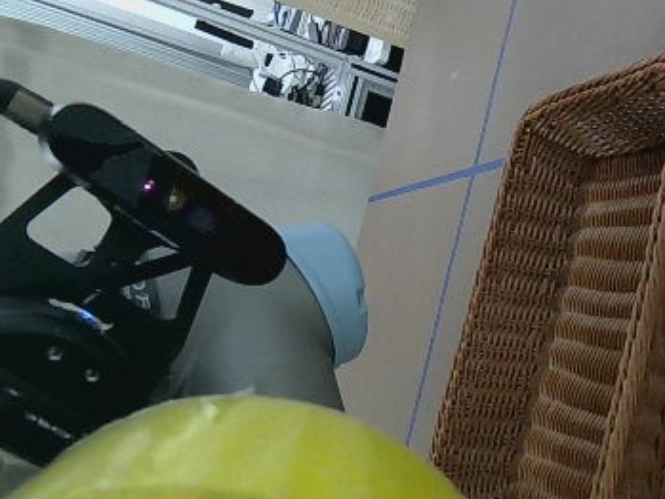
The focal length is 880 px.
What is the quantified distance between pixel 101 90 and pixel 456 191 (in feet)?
3.14

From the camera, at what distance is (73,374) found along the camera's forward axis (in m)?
0.26

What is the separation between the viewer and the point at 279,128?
178.5cm

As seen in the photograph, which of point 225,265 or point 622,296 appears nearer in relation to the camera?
point 225,265

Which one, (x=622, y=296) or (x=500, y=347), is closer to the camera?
(x=622, y=296)

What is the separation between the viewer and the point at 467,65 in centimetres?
108.6

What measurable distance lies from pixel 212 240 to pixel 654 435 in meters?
0.34

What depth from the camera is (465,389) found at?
0.70 m

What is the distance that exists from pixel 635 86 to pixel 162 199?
39.4 cm

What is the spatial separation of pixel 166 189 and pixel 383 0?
1.65 meters

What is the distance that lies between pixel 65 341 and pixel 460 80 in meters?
0.90

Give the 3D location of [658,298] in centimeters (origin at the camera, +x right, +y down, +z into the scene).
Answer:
(18.3, 2.7, 48.1)

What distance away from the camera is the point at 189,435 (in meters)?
0.12

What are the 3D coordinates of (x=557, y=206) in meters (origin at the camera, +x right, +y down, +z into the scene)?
(0.182, -0.035, 0.698)

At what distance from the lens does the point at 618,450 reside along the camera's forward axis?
46.6 centimetres

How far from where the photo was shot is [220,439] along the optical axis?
0.12 meters

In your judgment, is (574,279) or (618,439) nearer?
(618,439)

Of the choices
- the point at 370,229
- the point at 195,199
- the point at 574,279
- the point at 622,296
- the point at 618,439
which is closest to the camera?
the point at 195,199

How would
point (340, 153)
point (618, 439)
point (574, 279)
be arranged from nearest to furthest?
point (618, 439)
point (574, 279)
point (340, 153)

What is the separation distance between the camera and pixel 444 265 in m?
0.98

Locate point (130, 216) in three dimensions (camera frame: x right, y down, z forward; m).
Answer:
(-0.062, -0.010, 0.280)

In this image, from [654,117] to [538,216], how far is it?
0.14 meters

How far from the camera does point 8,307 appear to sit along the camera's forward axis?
0.26 metres
